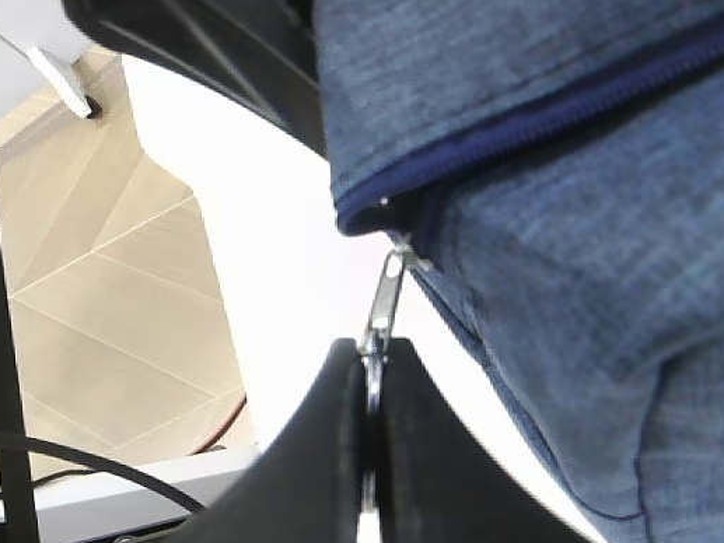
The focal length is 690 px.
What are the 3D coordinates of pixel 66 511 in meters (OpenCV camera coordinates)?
(-0.253, 0.205, 0.609)

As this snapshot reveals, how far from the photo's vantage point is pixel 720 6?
0.266ft

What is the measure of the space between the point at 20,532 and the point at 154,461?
3.034ft

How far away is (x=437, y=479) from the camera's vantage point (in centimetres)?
7.7

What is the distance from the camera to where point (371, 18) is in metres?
0.10

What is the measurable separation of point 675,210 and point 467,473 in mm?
41

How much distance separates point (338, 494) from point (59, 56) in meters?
1.82

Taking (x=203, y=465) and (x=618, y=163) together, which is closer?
(x=618, y=163)

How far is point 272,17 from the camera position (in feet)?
0.39

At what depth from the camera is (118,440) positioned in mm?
1365

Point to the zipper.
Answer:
(584, 90)

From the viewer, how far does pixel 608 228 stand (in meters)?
0.09

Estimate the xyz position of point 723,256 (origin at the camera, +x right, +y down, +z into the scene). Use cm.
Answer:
(4.4, -0.2, 8.3)

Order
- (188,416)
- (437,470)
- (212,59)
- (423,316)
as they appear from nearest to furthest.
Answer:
(437,470) < (212,59) < (423,316) < (188,416)

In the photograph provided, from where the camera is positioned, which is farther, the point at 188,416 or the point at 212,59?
the point at 188,416

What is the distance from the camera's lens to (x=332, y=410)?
0.303 ft

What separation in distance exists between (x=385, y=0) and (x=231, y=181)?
24.9 centimetres

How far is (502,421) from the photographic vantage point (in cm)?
24.8
